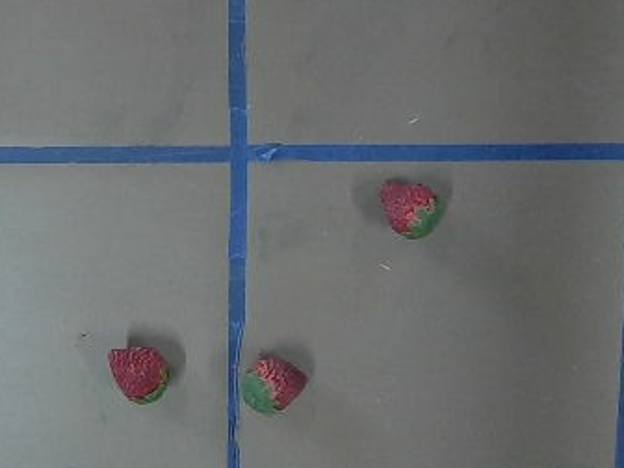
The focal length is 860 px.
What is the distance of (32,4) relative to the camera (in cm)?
47.1

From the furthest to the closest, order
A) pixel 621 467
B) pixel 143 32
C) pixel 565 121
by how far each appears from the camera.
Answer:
pixel 621 467, pixel 565 121, pixel 143 32

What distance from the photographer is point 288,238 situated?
512 mm

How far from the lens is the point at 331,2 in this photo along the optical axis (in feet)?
1.611

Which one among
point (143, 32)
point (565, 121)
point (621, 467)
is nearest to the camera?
point (143, 32)

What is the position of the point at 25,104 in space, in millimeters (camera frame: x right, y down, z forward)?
(-165, -74, 481)

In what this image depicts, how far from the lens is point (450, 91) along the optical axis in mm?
508

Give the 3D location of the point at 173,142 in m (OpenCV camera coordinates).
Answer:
(-0.080, -0.053, 0.494)

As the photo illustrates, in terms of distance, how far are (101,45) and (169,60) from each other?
40 millimetres

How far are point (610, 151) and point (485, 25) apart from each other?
0.344 feet

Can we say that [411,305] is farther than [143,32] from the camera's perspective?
Yes

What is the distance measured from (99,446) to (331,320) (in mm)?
160

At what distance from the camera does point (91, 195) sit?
1.622 ft

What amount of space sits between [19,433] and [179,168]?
189 mm

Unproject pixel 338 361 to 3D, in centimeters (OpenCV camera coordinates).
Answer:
(1.5, 7.6, 52.8)

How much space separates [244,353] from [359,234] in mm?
99

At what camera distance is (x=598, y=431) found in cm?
55.3

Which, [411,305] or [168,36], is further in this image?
[411,305]

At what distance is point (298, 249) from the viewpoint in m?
0.514

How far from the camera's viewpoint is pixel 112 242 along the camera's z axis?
50.1cm

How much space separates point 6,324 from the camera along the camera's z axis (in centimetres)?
50.1

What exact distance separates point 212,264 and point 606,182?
23.6cm
